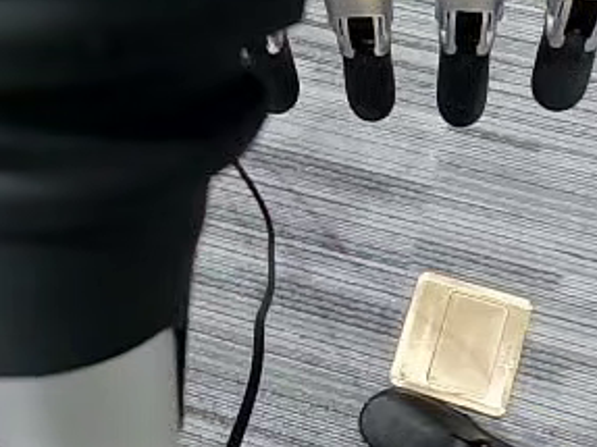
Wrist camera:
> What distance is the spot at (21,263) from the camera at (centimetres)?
Approx. 6.0 centimetres
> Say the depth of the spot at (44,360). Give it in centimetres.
Approx. 6.5 centimetres
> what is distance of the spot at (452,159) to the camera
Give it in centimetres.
Approx. 62.1 centimetres
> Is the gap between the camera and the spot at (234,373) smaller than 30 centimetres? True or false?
False
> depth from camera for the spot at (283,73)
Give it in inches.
Approx. 8.6 inches
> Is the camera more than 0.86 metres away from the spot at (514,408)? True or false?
False
